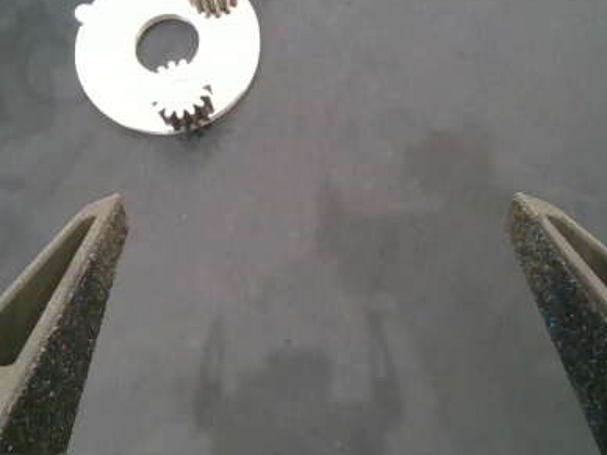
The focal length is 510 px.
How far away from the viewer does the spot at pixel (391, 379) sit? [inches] 12.8 inches
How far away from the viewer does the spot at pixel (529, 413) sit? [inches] 12.6 inches
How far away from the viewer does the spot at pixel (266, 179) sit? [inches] 13.9 inches
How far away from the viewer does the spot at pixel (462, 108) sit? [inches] 14.3 inches
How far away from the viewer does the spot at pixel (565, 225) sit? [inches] 4.4 inches
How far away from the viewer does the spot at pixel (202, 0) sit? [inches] 14.0 inches
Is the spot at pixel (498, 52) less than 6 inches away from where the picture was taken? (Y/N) N
